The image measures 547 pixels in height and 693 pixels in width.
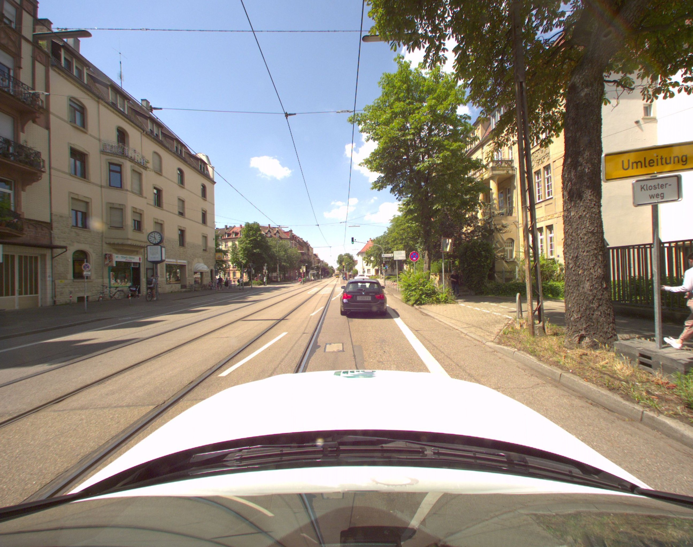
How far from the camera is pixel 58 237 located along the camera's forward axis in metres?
16.5

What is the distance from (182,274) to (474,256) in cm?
3050

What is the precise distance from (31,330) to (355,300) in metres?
11.5

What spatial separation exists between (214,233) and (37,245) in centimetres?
2316

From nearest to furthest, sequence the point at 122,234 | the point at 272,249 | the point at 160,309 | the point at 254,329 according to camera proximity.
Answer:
the point at 254,329 < the point at 160,309 < the point at 122,234 < the point at 272,249

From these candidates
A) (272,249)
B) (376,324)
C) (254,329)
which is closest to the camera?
(254,329)

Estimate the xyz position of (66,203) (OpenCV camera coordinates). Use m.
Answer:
(-18.74, -4.45, 17.04)

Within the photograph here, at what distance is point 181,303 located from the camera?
19101 millimetres

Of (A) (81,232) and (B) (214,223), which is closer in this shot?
(A) (81,232)

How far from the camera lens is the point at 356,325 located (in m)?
7.80

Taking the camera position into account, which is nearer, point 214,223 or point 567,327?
point 567,327

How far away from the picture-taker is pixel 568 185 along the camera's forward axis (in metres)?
4.60

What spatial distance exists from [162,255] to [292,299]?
10.7m

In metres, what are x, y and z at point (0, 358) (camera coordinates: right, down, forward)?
(-7.58, 1.83, 5.60)

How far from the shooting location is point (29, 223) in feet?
48.9

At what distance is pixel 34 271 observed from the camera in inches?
602

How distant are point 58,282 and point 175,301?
20.7ft

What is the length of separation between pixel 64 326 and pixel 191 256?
2297 cm

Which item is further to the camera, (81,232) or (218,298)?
(218,298)

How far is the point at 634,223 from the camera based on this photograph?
16.1m

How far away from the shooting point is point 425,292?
13.5 meters

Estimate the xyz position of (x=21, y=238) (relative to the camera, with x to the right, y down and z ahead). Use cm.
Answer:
(-1857, -186, 1459)

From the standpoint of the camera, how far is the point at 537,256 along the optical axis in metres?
5.53
